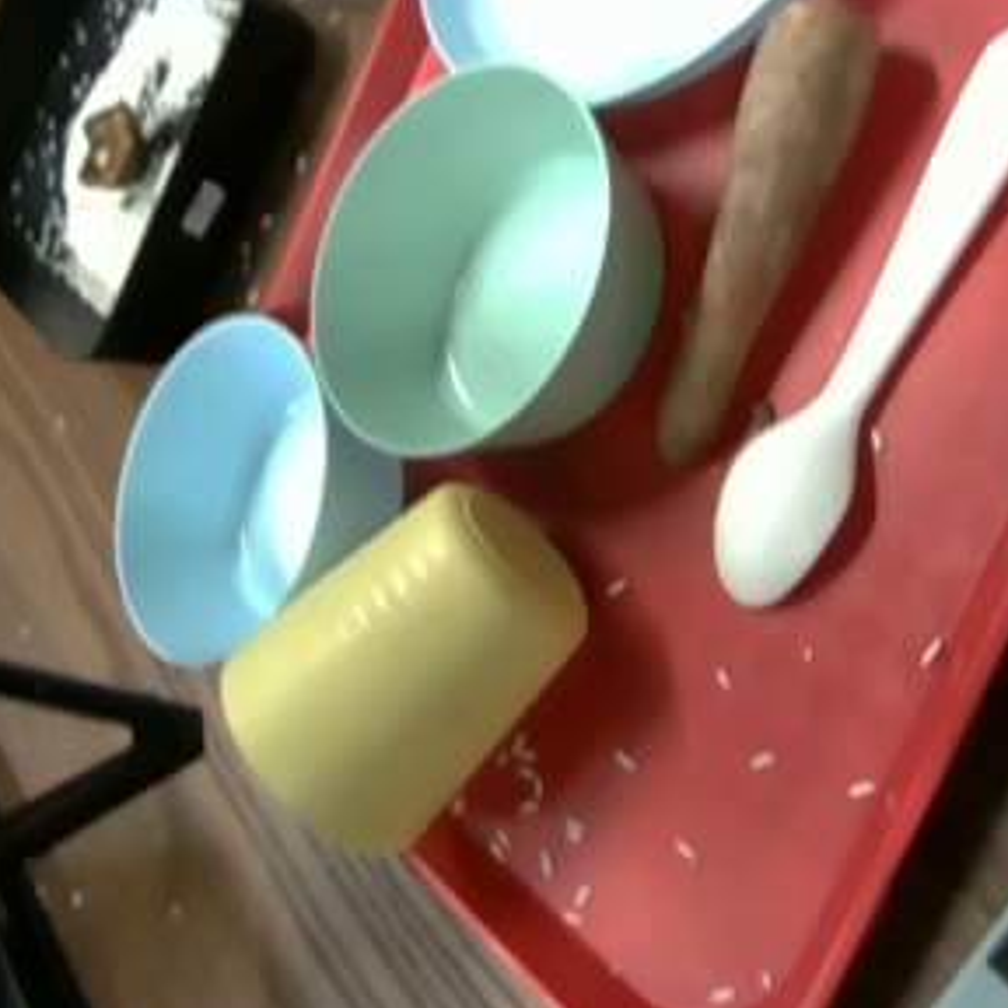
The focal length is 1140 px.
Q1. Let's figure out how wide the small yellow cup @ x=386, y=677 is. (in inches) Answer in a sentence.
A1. The small yellow cup @ x=386, y=677 is approximately 2.5 in in width.

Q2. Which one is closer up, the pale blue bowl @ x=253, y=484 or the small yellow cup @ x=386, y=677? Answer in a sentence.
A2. In the comparison between the pale blue bowl @ x=253, y=484 and the small yellow cup @ x=386, y=677, the closer to the camera is the small yellow cup.

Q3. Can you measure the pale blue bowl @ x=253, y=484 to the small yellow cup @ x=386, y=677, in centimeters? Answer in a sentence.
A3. The vector from the pale blue bowl @ x=253, y=484 to the small yellow cup @ x=386, y=677 has a length of 17.0 cm.

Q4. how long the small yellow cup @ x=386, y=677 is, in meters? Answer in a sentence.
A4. In real life, the small yellow cup @ x=386, y=677 is about 0.097 m long.

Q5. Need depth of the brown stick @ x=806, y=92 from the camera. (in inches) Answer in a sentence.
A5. The camera sees the brown stick @ x=806, y=92 at a depth of 11.2 in.

